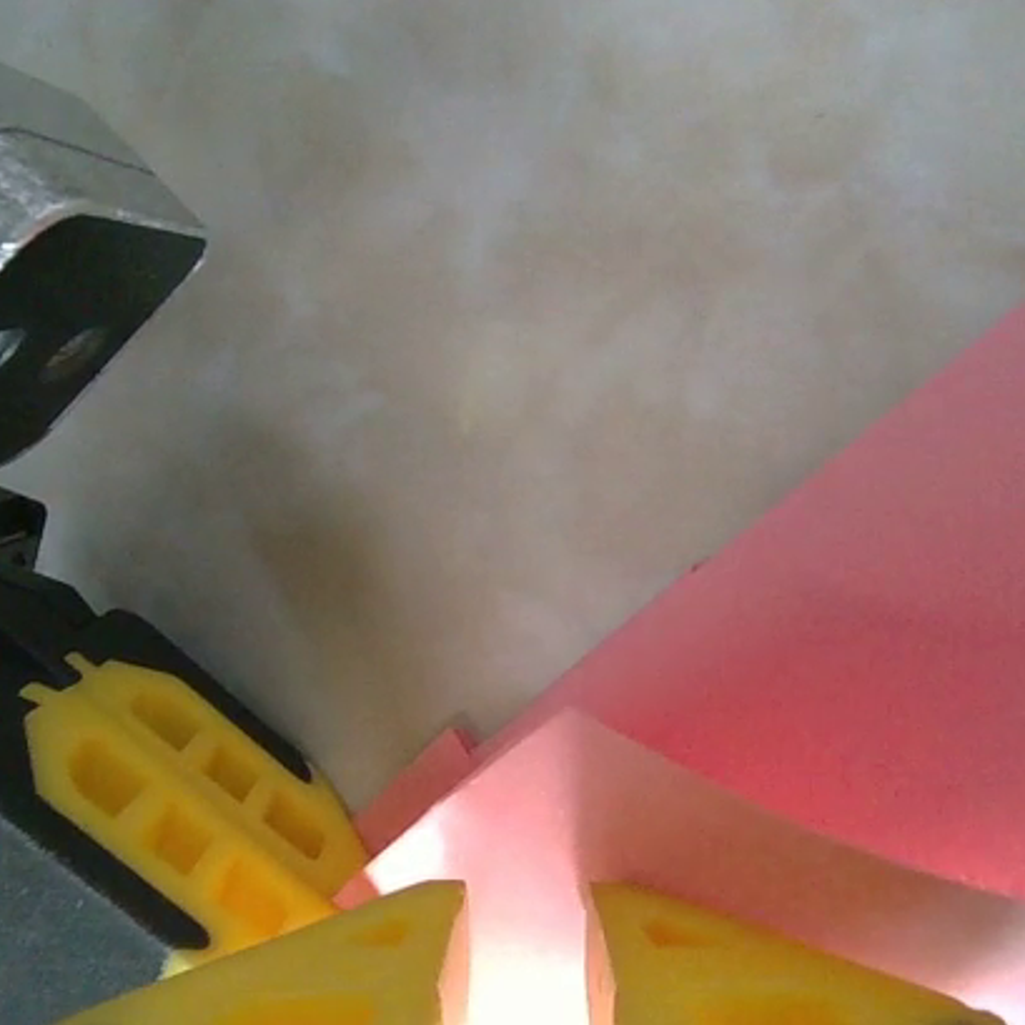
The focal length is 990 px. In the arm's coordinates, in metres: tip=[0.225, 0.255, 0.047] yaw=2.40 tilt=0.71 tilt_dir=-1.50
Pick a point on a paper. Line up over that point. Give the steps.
Paper: at (1016, 655)
Where the gripper would land: (678, 842)
Offset right in the image ≈ 0.039 m
Offset up in the image ≈ 0.026 m
Image right, in the arm's axes = (cos(yaw), sin(yaw)) = (cos(2.40), sin(2.40)) = (-0.737, 0.675)
Image up, in the arm's axes = (-sin(yaw), cos(yaw)) = (-0.675, -0.737)
Move = offset right * image right + offset up * image up = 0.039 * (-0.737, 0.675) + 0.026 * (-0.675, -0.737) = (-0.046, 0.007) m
Target = tip + move = (0.225, 0.255) + (-0.046, 0.007) = (0.179, 0.262) m
Distance to move = sqrt((-0.046)^2 + 0.007^2) = 0.047 m
Lined up before moving (within 0.02 m)? 0.047 >= 0.02, so no
